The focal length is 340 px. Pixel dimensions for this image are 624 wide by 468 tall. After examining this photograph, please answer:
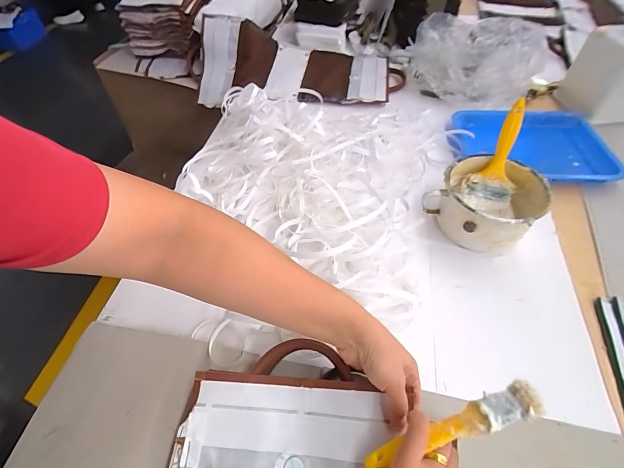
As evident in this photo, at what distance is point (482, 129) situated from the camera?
0.732 m

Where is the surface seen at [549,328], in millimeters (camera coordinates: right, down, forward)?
(327, 130, 465)

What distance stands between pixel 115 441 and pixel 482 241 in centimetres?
53.5

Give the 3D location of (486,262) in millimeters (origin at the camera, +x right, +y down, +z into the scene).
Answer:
(267, 44, 517)

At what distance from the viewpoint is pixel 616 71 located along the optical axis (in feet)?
2.160

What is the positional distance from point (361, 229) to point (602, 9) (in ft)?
3.899

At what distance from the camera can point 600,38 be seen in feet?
2.078

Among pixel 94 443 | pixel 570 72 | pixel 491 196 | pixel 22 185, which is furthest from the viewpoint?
pixel 570 72

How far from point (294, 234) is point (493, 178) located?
13.13 inches

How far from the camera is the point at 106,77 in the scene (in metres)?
1.375

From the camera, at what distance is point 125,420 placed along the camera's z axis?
0.376 m

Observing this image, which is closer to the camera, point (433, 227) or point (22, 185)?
point (22, 185)

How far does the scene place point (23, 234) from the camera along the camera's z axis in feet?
0.610

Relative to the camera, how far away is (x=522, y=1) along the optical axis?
3.542ft

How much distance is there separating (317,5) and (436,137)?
0.535 metres

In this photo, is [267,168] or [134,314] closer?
[134,314]

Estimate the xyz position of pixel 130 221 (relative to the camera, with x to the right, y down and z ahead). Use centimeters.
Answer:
(-13.1, -0.9, 24.3)

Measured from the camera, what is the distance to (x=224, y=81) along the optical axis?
93.4cm

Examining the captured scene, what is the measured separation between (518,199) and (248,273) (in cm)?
47.2

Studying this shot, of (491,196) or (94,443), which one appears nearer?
(94,443)

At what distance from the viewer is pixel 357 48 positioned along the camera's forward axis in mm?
983

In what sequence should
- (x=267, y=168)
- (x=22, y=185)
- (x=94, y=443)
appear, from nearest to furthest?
(x=22, y=185), (x=94, y=443), (x=267, y=168)

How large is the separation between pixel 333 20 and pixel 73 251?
951mm
